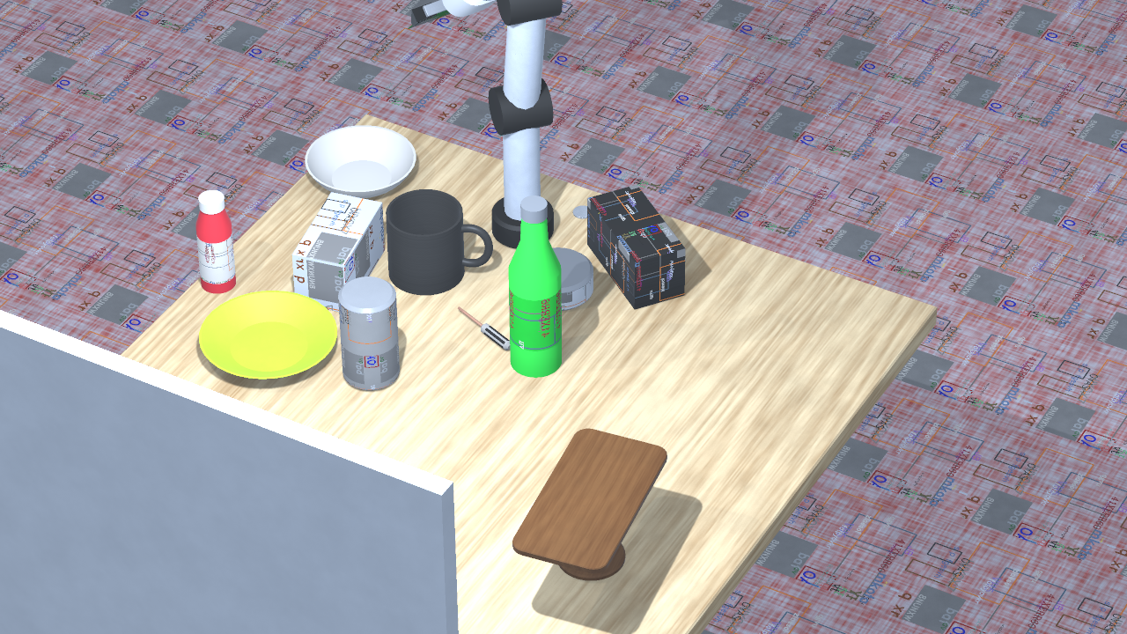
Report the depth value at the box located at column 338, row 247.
It's 4.24 m away.
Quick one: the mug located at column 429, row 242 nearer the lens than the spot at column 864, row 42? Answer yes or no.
Yes.
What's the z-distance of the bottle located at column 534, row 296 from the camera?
Its depth is about 4.10 m.
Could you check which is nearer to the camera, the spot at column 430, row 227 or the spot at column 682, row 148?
The spot at column 430, row 227.
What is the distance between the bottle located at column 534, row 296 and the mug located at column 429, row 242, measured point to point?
Best guess: 0.20 m.
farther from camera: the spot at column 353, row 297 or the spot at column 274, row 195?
The spot at column 274, row 195, by depth.
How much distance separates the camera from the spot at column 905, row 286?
Looks like 5.34 m.
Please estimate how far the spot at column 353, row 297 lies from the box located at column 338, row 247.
roughly 0.16 m
